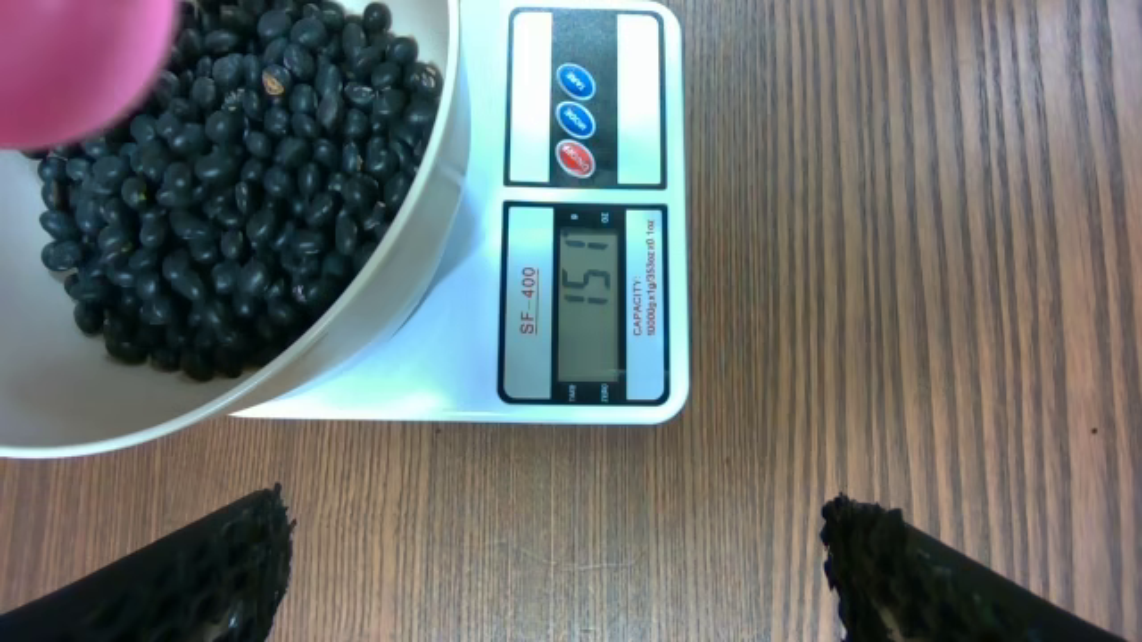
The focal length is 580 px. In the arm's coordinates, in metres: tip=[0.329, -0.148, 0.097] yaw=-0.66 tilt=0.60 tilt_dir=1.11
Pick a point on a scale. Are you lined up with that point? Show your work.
Scale: pixel (541, 339)
Where the gripper would land if it went straight down: (610, 461)
Gap right in the picture ≈ -0.021 m
Gap up in the picture ≈ 0.040 m
Picture right, in the arm's axes = (cos(yaw), sin(yaw)) = (cos(-0.66), sin(-0.66)) = (0.790, -0.613)
Picture up, in the arm's axes = (-sin(yaw), cos(yaw)) = (0.613, 0.790)
Move = gap right · picture right + gap up · picture up = -0.021 · (0.790, -0.613) + 0.040 · (0.613, 0.790) = (0.008, 0.044) m
Target = tip + move = (0.329, -0.148) + (0.008, 0.044) = (0.337, -0.104) m
Length of the move = √(0.008² + 0.044²) = 0.045 m
Lined up (within 0.02 m)? 0.045 ≥ 0.02, so no
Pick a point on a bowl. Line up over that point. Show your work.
Bowl: pixel (84, 403)
Where the gripper would land if it went straight down: (610, 461)
Gap right in the picture ≈ -0.126 m
Gap up in the picture ≈ 0.017 m
Picture right, in the arm's axes = (cos(yaw), sin(yaw)) = (cos(-0.66), sin(-0.66)) = (0.790, -0.613)
Picture up, in the arm's axes = (-sin(yaw), cos(yaw)) = (0.613, 0.790)
Move = gap right · picture right + gap up · picture up = -0.126 · (0.790, -0.613) + 0.017 · (0.613, 0.790) = (-0.089, 0.091) m
Target = tip + move = (0.329, -0.148) + (-0.089, 0.091) = (0.240, -0.057) m
Length of the move = √((-0.089)² + 0.091²) = 0.127 m
Lined up before the move (within 0.02 m)? 0.127 ≥ 0.02, so no
